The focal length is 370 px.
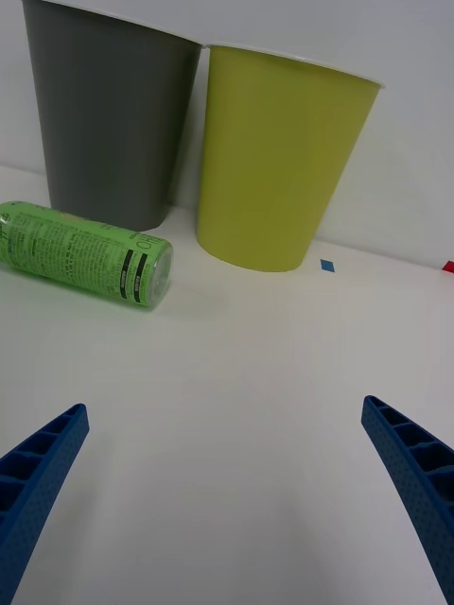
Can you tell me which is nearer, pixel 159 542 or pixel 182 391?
pixel 159 542

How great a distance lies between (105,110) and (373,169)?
0.39 m

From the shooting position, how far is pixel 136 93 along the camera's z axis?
0.39 m

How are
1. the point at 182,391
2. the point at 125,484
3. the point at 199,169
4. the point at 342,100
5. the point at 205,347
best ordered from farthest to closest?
the point at 199,169, the point at 342,100, the point at 205,347, the point at 182,391, the point at 125,484

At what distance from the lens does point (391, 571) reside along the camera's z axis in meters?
0.19

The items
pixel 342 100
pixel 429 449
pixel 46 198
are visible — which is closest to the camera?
pixel 429 449

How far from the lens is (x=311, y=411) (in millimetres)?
282

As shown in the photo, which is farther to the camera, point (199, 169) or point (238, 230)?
point (199, 169)

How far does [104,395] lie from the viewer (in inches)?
10.00

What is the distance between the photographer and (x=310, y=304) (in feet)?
1.40

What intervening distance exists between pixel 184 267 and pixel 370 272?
0.29 metres

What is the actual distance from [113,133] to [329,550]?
429 millimetres

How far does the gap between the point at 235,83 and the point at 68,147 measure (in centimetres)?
20.2

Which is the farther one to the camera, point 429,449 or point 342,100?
point 342,100

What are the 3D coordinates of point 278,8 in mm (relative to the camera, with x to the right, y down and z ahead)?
(67, -376, 467)

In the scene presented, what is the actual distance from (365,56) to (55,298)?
0.49m

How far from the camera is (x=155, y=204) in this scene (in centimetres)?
50.4

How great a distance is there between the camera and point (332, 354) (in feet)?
1.16

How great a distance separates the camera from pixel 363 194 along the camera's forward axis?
1.909 feet

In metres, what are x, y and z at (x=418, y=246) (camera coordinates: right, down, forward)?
(0.324, -0.096, 0.620)

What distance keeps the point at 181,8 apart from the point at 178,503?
22.37 inches

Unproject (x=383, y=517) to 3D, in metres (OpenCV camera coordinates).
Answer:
(0.094, 0.128, 0.219)

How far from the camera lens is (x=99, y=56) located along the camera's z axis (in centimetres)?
36.3
